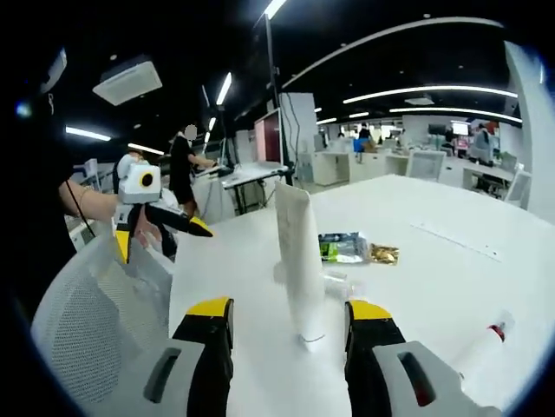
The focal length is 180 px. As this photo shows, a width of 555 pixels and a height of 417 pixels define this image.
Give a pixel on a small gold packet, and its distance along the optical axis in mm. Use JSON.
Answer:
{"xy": [381, 254], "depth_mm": 319}

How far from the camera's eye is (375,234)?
1.317 feet

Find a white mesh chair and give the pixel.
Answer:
(87, 322)

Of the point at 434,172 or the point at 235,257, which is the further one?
the point at 434,172

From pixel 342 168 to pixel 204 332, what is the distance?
13.557 ft

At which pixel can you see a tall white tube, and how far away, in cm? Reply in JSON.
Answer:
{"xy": [298, 260], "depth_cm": 12.4}

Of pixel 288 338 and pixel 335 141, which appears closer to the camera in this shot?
pixel 288 338

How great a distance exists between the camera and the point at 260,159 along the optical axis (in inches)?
36.41

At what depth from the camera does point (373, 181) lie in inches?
34.86

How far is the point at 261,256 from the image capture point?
38.7cm

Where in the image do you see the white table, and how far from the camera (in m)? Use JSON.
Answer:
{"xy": [434, 208], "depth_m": 0.471}

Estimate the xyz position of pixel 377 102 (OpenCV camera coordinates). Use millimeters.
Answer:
(2809, -3619, 4455)

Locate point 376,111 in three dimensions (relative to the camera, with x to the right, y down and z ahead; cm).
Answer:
(280.8, -334.8, 465.0)

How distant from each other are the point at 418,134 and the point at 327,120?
289.2 cm

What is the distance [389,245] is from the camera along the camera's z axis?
0.35 meters

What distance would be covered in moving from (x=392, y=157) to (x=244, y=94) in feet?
7.31

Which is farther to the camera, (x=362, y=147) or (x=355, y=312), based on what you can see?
(x=362, y=147)

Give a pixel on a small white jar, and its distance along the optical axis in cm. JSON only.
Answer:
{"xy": [335, 281], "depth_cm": 24.9}

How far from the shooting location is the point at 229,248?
17.33 inches

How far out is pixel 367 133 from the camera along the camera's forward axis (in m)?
4.10

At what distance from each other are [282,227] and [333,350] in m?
0.16

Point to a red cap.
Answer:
(498, 330)

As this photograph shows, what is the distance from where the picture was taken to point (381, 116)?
4.69m
